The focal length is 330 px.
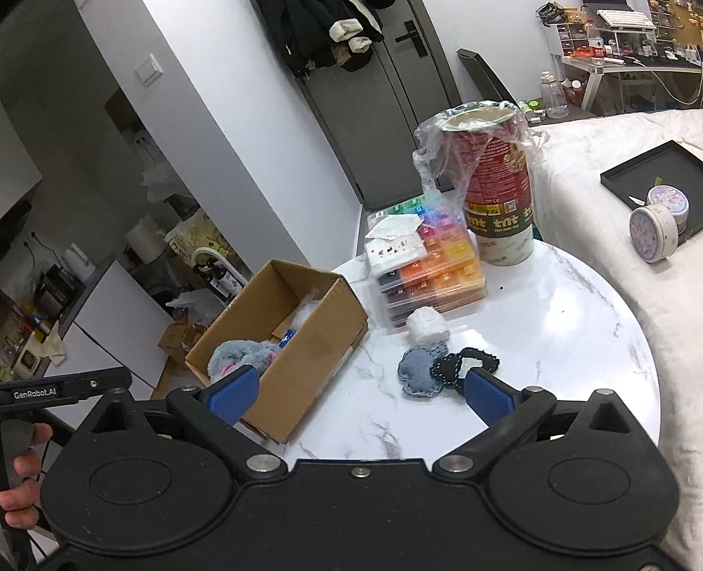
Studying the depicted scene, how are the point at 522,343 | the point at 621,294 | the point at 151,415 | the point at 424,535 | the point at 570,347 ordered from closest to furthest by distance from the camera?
the point at 424,535 → the point at 151,415 → the point at 570,347 → the point at 522,343 → the point at 621,294

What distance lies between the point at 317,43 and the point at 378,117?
1.953 feet

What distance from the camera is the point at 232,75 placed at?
94.7 centimetres

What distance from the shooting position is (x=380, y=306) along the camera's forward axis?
46.9 centimetres

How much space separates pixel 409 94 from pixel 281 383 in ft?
5.61

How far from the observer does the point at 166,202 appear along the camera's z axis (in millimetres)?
1948

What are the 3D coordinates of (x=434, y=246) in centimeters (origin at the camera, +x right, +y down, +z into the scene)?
(9.7, -5.7, 41.7)

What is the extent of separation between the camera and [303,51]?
1.22 m

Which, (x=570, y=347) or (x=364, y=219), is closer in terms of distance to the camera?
(x=570, y=347)

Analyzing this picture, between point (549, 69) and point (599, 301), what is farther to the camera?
point (549, 69)

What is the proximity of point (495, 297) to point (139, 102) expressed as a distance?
1149 millimetres

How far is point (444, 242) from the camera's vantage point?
41.3cm

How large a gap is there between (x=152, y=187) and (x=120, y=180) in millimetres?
1043

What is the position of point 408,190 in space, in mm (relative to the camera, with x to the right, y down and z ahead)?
(306, -628, 1997)

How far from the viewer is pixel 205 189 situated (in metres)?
1.01

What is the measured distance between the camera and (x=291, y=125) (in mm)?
1348

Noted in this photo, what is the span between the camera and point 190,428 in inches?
2.70

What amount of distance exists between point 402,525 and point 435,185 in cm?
38.7

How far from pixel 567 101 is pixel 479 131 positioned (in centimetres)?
148.8

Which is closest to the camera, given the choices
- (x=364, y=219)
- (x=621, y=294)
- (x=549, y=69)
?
(x=621, y=294)

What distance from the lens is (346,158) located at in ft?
6.14

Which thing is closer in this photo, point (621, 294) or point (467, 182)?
point (467, 182)

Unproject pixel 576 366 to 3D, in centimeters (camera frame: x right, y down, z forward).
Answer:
(22.8, 8.1, 28.4)
